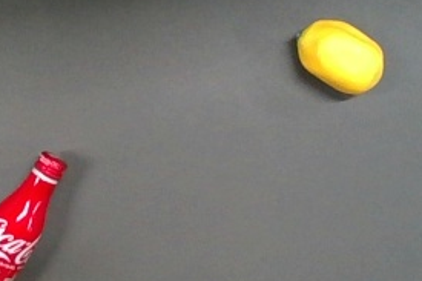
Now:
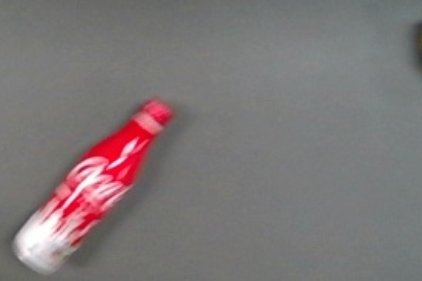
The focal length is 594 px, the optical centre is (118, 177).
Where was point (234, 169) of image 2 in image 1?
[138, 206]
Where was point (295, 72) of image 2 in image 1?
[180, 105]
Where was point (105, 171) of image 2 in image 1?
[9, 229]
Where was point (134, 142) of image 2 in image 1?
[35, 195]
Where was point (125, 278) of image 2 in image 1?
out of view
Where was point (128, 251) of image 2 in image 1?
out of view
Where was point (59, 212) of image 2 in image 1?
out of view
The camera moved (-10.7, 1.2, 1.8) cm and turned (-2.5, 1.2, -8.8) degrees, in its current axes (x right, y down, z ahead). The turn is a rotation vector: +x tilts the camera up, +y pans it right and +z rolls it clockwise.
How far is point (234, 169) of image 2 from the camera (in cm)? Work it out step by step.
In image 1: (138, 206)
Lens distortion: small
Corrected for the turn = (138, 206) rotated by (2.5, -1.2, 8.8) degrees = (123, 182)
Disparity in x = 123 - 234 = -111 px
Pixels from centre = 123 - 118 = 5 px
Depth = (focal length * move right - pixels from centre * move ahead) / disparity = (594 * (-10.7) - 5 * 1.8) / (-111) = (-6355.8 - 9) / (-111) = -6364.8 / (-111) = 57.3 cm
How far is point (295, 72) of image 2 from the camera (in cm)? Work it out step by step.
In image 1: (180, 105)
Lens distortion: small
Corrected for the turn = (180, 105) rotated by (2.5, -1.2, 8.8) degrees = (180, 88)
Disparity in x = 180 - 295 = -115 px
Pixels from centre = 180 - 118 = 62 px
Depth = (focal length * move right - pixels from centre * move ahead) / disparity = (594 * (-10.7) - 62 * 1.8) / (-115) = (-6355.8 - 111.6) / (-115) = -6467.4 / (-115) = 56.2 cm
